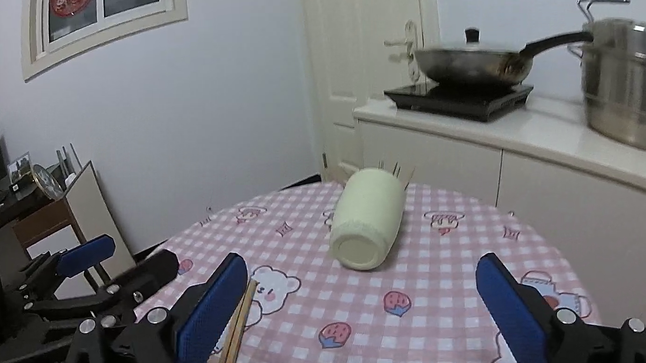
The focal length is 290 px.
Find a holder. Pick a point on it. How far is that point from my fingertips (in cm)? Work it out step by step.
Where the fingertips would meet: pixel (363, 255), depth ~ 12.9 cm
Holder: pixel (368, 226), depth ~ 27.3 cm
Ahead = object depth - fingertip depth = 27.3 - 12.9 = 14.4 cm
Right of the fingertips ~ 0.6 cm
Down from the fingertips ~ 1.2 cm
Total distance = sqrt(ahead**2 + right**2 + down**2) = sqrt(14.4**2 + 0.6**2 + 1.2**2) = 14.5 cm
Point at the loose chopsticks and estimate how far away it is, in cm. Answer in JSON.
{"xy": [229, 357], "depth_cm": 19.8}
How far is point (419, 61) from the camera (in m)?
0.69
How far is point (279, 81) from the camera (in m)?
1.59
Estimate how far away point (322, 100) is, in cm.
165.4
